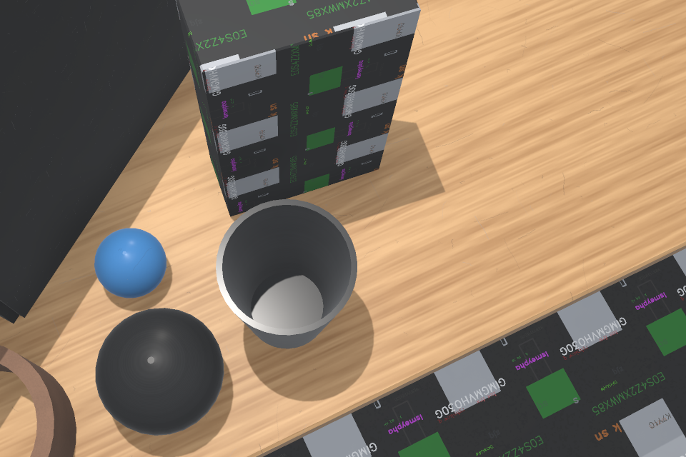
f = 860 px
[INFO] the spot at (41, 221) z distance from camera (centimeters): 45
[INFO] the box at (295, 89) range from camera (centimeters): 39
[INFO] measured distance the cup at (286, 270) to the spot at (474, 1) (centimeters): 23
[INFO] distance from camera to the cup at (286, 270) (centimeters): 51
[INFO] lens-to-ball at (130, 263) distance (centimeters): 47
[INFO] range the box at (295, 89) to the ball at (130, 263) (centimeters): 15
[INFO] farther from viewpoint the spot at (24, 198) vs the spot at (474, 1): spot at (474, 1)
